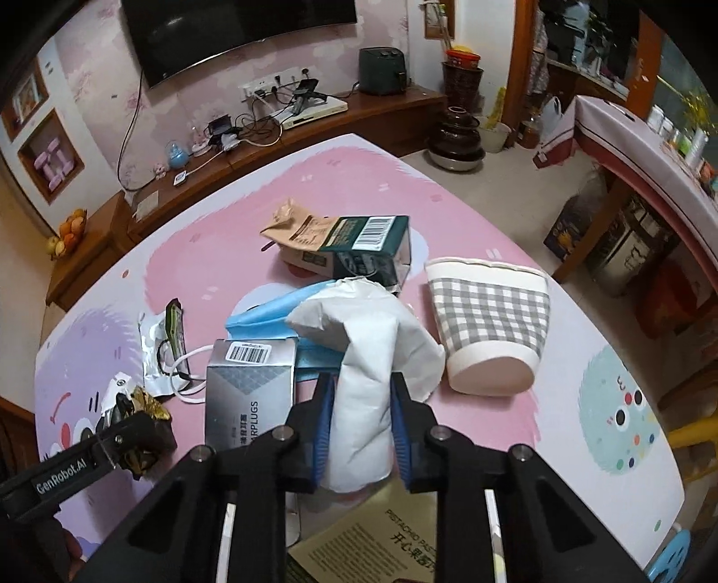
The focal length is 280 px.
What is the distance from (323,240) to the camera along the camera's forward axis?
177mm

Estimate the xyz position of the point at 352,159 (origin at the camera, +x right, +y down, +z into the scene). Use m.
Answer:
(-0.009, -0.179, 0.297)

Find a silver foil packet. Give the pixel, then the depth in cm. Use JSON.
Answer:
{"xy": [162, 345], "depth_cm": 18.3}

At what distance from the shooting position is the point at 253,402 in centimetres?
13.9

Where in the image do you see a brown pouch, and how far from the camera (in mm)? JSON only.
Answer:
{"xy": [296, 231], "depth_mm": 185}

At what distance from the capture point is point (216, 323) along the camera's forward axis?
0.656 ft

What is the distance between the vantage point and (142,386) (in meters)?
0.18

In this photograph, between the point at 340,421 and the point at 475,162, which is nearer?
the point at 340,421

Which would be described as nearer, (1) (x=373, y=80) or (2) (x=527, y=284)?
(2) (x=527, y=284)

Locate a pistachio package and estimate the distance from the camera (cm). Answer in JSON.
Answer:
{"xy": [382, 543], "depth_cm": 9.5}

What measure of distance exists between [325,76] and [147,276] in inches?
58.44

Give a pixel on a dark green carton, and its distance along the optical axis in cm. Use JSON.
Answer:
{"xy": [368, 247], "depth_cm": 15.9}

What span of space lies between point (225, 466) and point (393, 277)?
0.466 ft

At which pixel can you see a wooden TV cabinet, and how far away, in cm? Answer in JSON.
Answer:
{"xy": [225, 180], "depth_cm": 91.8}

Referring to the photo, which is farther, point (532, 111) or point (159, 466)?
point (532, 111)

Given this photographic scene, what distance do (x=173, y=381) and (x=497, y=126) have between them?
6.562 ft

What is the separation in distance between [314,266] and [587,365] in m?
0.23

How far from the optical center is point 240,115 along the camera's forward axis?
3.351 feet

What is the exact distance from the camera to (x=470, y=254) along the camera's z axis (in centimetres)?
21.2

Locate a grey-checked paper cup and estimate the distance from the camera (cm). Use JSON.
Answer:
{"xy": [489, 323], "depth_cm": 13.6}

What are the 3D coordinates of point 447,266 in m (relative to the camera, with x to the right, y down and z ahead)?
(0.059, -0.028, 0.176)

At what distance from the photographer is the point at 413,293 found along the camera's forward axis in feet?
0.65

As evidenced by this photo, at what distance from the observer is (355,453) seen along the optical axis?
94 millimetres
